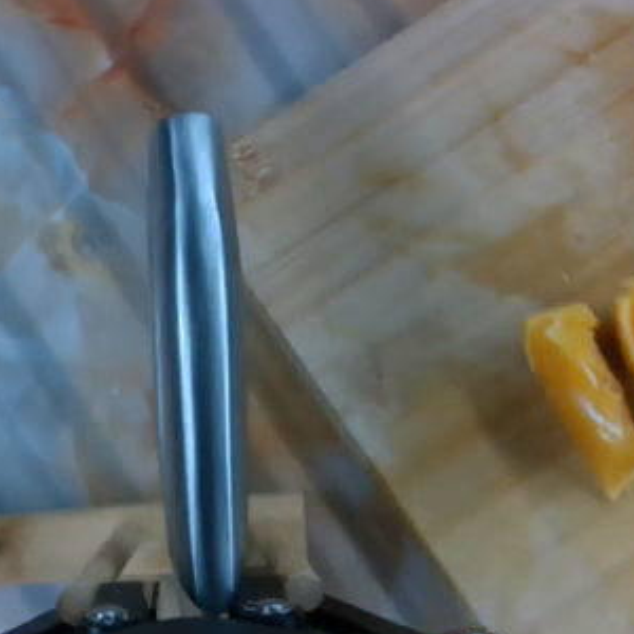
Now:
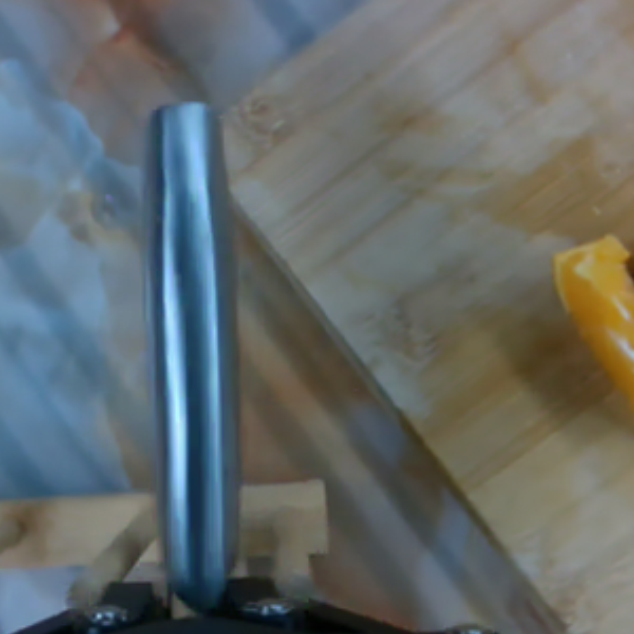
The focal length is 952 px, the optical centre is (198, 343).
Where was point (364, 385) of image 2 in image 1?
[334, 432]
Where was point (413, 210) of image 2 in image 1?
[392, 264]
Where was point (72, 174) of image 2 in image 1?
[55, 205]
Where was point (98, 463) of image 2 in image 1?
[62, 493]
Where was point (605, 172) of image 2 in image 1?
[575, 240]
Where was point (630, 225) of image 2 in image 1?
[597, 293]
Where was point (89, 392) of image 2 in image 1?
[60, 424]
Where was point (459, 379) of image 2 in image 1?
[428, 432]
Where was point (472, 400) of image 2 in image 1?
[440, 453]
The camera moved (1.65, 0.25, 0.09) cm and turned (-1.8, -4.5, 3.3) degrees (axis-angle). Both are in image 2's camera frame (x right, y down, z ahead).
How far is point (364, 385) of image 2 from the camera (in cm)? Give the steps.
In image 1: (334, 432)
Lens distortion: small
With the camera's turn undone = (334, 432) rotated by (1.8, 4.5, -3.3) degrees = (415, 393)
Parallax in x = 415 - 364 = 51 px
Pixels from centre = 415 - 198 = 217 px
Depth = (focal length · move right - pixels from centre · move ahead) / parallax = (952 · 1.65 - 217 · 0.09) / 51 = (1570.8 - 19.53) / 51 = 1551.27 / 51 = 30.4 cm
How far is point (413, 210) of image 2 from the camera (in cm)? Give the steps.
In image 1: (392, 264)
Lens distortion: small
With the camera's turn undone = (392, 264) rotated by (1.8, 4.5, -3.3) degrees = (466, 218)
Parallax in x = 466 - 413 = 53 px
Pixels from centre = 466 - 198 = 268 px
Depth = (focal length · move right - pixels from centre · move ahead) / parallax = (952 · 1.65 - 268 · 0.09) / 53 = (1570.8 - 24.12) / 53 = 1546.68 / 53 = 29.2 cm
